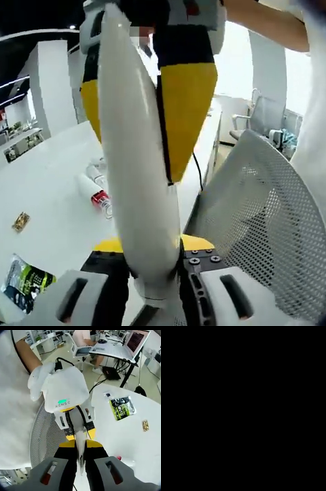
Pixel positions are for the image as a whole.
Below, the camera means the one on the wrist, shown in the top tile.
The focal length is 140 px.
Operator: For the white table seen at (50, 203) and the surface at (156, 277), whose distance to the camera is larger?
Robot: It's the white table seen at (50, 203).
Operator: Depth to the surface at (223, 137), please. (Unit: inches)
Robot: Roughly 86.3 in from the viewpoint.
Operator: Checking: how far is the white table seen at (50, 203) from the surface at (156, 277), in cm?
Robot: Roughly 38.4 cm.
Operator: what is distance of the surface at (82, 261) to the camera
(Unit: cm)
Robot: Somewhere near 17.2 cm.
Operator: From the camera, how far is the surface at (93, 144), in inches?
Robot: Its depth is about 24.6 in.
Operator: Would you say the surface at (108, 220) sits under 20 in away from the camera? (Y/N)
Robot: Y
